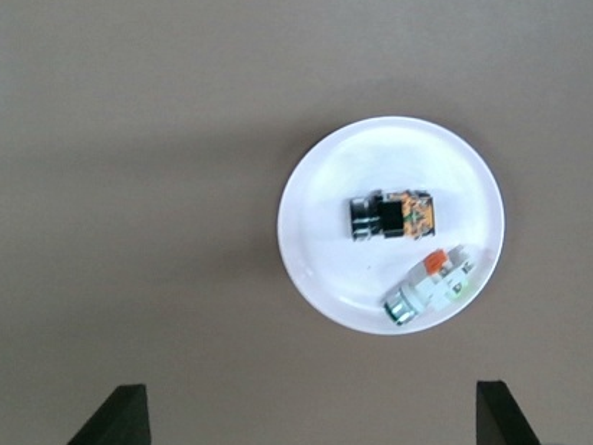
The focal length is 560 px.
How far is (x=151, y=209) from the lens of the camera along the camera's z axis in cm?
48.9

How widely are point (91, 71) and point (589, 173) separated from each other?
16.52 inches

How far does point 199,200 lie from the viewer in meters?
0.483

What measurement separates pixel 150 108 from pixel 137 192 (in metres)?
0.072

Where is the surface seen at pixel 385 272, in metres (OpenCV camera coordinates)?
(0.077, 0.043, 0.479)

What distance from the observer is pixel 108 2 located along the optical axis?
1.461 ft

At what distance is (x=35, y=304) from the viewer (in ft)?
1.716

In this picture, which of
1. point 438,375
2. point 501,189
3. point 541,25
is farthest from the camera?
point 438,375

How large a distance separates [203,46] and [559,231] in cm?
33.4

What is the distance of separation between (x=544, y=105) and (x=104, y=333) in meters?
0.431

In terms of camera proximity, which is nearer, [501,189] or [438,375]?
[501,189]

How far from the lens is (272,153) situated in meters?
0.466

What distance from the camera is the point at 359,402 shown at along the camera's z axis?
52.0 centimetres

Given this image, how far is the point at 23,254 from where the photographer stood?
51.1 cm

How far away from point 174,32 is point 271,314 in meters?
0.252

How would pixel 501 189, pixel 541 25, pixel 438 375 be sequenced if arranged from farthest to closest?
1. pixel 438 375
2. pixel 501 189
3. pixel 541 25

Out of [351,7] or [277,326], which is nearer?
[351,7]

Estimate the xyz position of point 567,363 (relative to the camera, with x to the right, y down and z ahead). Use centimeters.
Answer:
(24.6, 12.8, 49.0)

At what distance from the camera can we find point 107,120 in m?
0.471

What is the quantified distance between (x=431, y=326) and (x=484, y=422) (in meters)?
0.336

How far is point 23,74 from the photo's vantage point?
46.8cm

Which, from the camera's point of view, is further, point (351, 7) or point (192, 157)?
point (192, 157)

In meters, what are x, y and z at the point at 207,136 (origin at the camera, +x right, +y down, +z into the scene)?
(-0.073, -0.072, 0.467)
